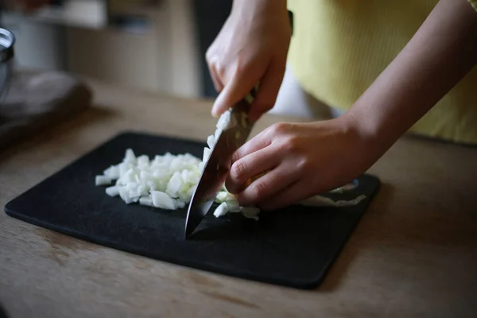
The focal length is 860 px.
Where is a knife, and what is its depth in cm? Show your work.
Pixel: (220, 160)
Edge pixels: (185, 238), (290, 12)
Apparent size = sqrt((290 - 185)**2 + (238 - 12)**2) = 249 px
Physical size ~ 23.5 cm
Distance from the camera = focal length * physical size / apparent size = 860 * 23.5 / 249 = 81.2 cm
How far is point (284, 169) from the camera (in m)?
0.783
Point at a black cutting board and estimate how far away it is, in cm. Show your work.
Pixel: (211, 243)
Edge pixels: (14, 199), (342, 246)
Apparent size = sqrt((342 - 14)**2 + (246 - 199)**2) = 331 px
Physical size ~ 30.4 cm
Distance from the camera = focal length * physical size / apparent size = 860 * 30.4 / 331 = 79.0 cm
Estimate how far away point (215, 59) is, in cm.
96.4
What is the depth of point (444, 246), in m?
0.770
